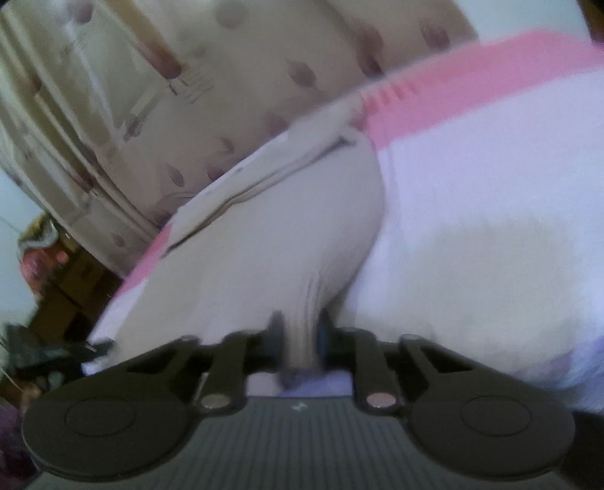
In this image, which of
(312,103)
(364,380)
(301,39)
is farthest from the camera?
(312,103)

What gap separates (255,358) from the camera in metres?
0.080

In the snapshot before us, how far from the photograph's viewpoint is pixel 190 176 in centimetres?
80.3

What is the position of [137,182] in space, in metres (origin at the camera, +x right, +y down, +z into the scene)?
(-0.542, -0.218, 0.799)

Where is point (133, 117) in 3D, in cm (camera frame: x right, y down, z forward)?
(-50.8, -39.7, 66.9)

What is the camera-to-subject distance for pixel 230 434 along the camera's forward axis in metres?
0.044

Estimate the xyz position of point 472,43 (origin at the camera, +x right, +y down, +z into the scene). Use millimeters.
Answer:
(329, -389, 347)

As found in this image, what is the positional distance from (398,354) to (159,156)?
0.889 metres

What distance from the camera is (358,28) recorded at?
0.427m

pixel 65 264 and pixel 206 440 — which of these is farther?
pixel 65 264

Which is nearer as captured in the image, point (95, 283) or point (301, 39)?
point (301, 39)

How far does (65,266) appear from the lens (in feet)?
2.969

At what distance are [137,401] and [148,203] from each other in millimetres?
947

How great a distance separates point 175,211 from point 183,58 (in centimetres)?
52.3

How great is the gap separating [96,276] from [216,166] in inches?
30.79

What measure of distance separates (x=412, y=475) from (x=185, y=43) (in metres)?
0.785

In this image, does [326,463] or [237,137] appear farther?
[237,137]

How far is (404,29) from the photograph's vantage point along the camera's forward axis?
16.26 inches

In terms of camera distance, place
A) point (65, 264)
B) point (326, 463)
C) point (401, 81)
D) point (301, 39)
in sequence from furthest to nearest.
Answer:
point (65, 264) → point (301, 39) → point (401, 81) → point (326, 463)

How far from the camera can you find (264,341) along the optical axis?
89 mm

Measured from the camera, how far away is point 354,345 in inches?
3.28

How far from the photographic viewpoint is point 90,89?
1.927 feet

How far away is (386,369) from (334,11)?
0.650 meters
